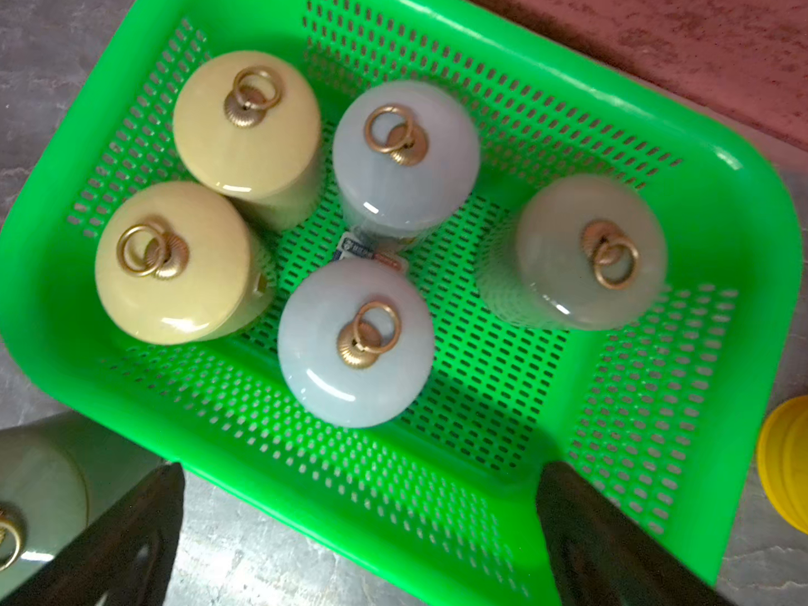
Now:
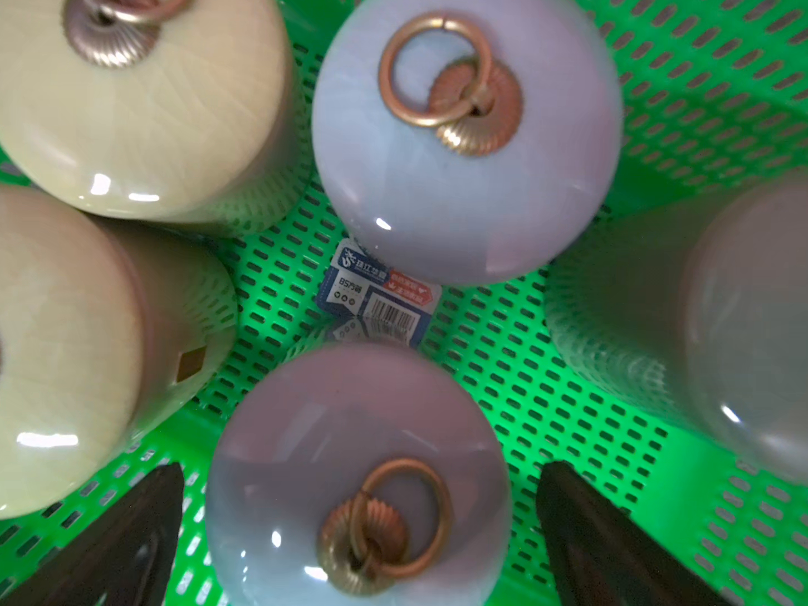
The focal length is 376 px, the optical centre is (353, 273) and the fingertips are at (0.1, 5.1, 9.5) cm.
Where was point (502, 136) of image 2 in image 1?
[419, 157]
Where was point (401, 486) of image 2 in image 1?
[377, 314]
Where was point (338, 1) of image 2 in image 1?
[349, 96]
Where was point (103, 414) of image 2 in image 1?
[233, 287]
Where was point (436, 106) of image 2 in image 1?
[390, 143]
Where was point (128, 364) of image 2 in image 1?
[244, 262]
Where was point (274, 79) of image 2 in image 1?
[314, 135]
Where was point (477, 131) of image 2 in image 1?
[408, 155]
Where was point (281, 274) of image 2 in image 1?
[304, 255]
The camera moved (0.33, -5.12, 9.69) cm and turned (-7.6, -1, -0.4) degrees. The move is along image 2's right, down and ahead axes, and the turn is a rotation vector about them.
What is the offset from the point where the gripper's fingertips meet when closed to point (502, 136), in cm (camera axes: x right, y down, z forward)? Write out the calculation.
In image 1: (419, 157)
Lens distortion: small
With the camera's turn undone = (419, 157) rotated by (7.6, 1, 0.4) degrees = (430, 100)
Disparity in x = 430 - 502 = -72 px
Pixels from centre = 430 - 353 = 77 px
Depth = (focal length * move right - pixels from centre * move ahead) / disparity = (376 * 0.33 - 77 * 9.69) / (-72) = (124.08 - 746.13) / (-72) = -622.05 / (-72) = 8.6 cm
Right of the camera ~ 3.4 cm
Down from the camera ~ -2.9 cm
From the fingertips = (right, down, depth) - fingertips = (3.4, -2.9, 8.6) - (0.1, 5.1, 9.5) = (3.3, -8.0, -0.9) cm
Between the fingers? no
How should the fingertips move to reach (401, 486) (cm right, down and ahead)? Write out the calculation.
In image 1: (377, 314)
Lens distortion: small
With the camera's turn undone = (377, 314) rotated by (7.6, 1, 0.4) degrees = (383, 264)
Disparity in y = 264 - 486 = -222 px
Pixels from centre = 264 - 273 = -9 px
Depth = (focal length * move down - pixels from centre * move ahead) / disparity = (376 * (-5.12) - (-9) * 9.69) / (-222) = (-1925.12 - (-87.21)) / (-222) = -1837.91 / (-222) = 8.3 cm
Right of the camera ~ 1.1 cm
Down from the camera ~ 4.4 cm
From the fingertips = (right, down, depth) - fingertips = (1.1, 4.4, 8.3) - (0.1, 5.1, 9.5) = (1.0, -0.7, -1.2) cm
Between the fingers? maybe
